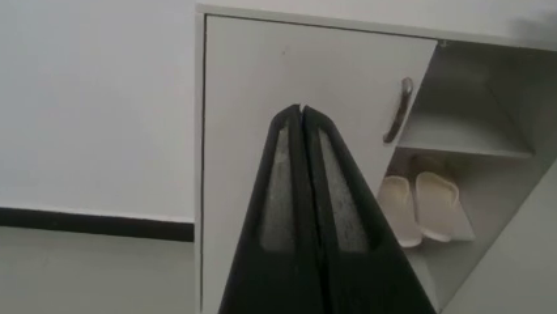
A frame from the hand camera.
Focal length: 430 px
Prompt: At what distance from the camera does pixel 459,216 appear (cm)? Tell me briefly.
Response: Pixel 459,216 is at a depth of 74.4 cm.

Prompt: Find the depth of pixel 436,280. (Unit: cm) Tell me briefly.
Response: The distance between the lens and pixel 436,280 is 85.0 cm.

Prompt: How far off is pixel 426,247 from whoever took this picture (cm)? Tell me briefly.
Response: The camera depth at pixel 426,247 is 89.7 cm.

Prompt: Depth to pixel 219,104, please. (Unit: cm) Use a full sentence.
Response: From where the picture was taken, pixel 219,104 is about 43.9 cm away.

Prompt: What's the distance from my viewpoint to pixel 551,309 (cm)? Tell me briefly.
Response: The camera sees pixel 551,309 at a depth of 61.4 cm.

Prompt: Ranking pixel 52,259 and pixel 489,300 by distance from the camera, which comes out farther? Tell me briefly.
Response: For pixel 52,259 versus pixel 489,300, the deeper object is pixel 52,259.

